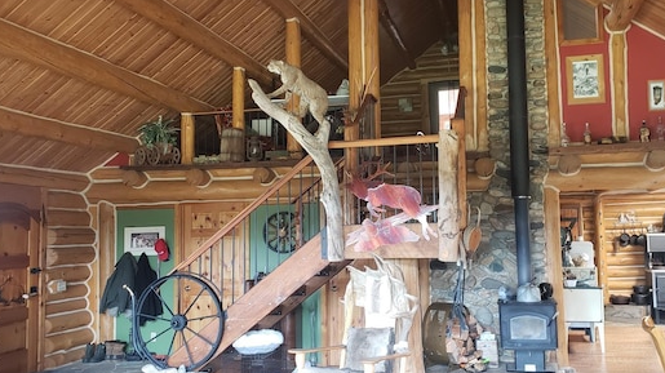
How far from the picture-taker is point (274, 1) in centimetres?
767

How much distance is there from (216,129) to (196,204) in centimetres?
171

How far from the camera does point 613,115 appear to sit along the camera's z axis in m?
7.48

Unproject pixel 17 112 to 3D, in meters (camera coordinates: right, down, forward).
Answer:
(-3.42, -0.80, 6.74)

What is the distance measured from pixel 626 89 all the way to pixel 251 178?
496 centimetres

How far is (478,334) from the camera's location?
725 cm

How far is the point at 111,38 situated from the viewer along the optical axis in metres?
6.66

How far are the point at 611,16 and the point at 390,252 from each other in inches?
164

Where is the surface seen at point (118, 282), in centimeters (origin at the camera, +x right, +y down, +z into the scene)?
(-304, 136, 874)

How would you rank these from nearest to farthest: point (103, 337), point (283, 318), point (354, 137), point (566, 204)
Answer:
point (354, 137) < point (283, 318) < point (103, 337) < point (566, 204)

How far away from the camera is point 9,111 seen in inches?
261

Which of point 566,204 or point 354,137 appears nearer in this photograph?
point 354,137

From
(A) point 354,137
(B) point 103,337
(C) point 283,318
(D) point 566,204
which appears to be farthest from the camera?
(D) point 566,204

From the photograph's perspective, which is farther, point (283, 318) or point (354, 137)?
point (283, 318)

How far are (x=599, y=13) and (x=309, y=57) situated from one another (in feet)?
14.3

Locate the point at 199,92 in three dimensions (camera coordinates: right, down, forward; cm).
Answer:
(-188, -134, 870)

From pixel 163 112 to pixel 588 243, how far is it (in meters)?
7.16

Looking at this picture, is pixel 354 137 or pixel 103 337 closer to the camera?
pixel 354 137

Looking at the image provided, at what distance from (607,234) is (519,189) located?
6164 millimetres

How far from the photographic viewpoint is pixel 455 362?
705 centimetres

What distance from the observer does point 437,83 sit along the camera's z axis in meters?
12.0

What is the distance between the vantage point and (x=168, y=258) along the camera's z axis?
891cm

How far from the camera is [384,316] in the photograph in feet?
18.1
